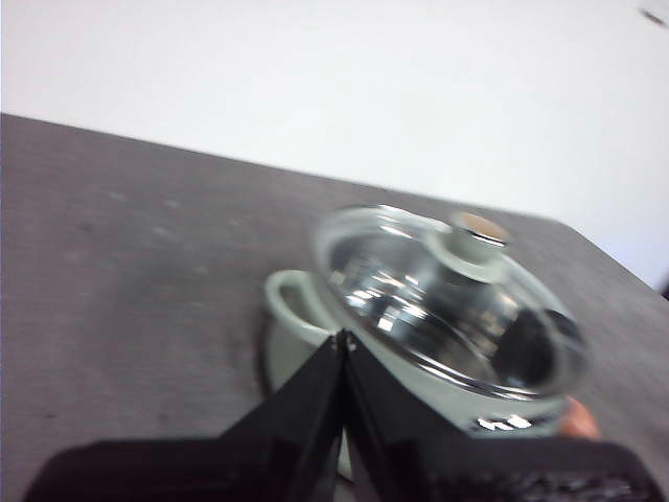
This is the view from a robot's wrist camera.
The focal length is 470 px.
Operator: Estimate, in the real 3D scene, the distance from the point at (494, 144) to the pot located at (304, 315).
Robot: Approximately 31.7 in.
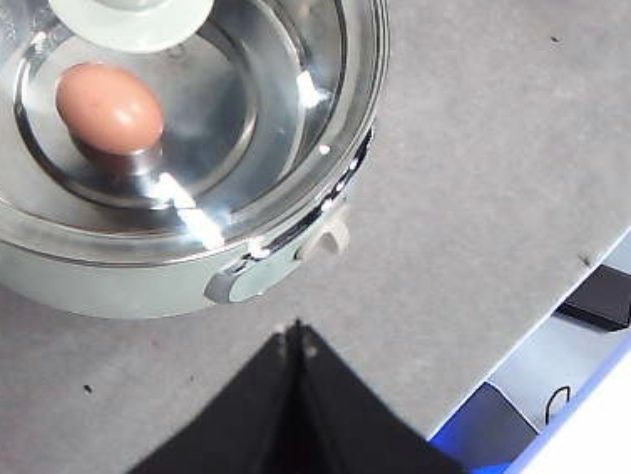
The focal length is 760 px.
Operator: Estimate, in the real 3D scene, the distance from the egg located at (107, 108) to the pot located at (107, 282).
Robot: Approximately 4.1 in.
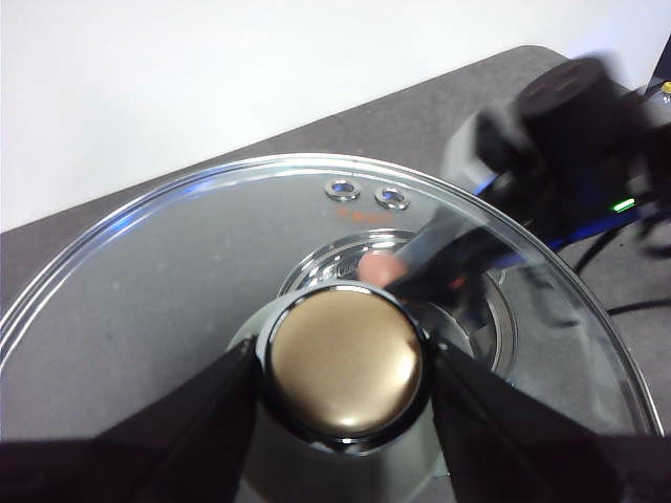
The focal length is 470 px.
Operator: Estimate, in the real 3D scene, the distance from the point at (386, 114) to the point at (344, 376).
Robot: Approximately 36.1 in.
